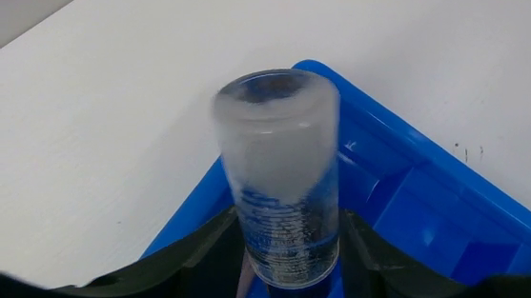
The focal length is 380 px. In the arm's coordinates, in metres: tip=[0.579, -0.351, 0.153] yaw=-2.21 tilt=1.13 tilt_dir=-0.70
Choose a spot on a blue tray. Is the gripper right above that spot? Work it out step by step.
Blue tray: at (422, 199)
Where the gripper would land: (289, 215)
Error right in the image ≈ 0.101 m
Error up in the image ≈ 0.027 m
Image right, in the arm's axes = (cos(yaw), sin(yaw)) = (cos(-2.21), sin(-2.21)) = (-0.597, -0.803)
Image up, in the arm's axes = (-sin(yaw), cos(yaw)) = (0.803, -0.597)
Move = error right · image right + error up · image up = 0.101 · (-0.597, -0.803) + 0.027 · (0.803, -0.597) = (-0.039, -0.097) m
Goal = tip + move = (0.579, -0.351) + (-0.039, -0.097) = (0.540, -0.448) m
Distance to move = √((-0.039)² + (-0.097)²) = 0.105 m
Lined up (within 0.02 m)? 0.105 ≥ 0.02, so no
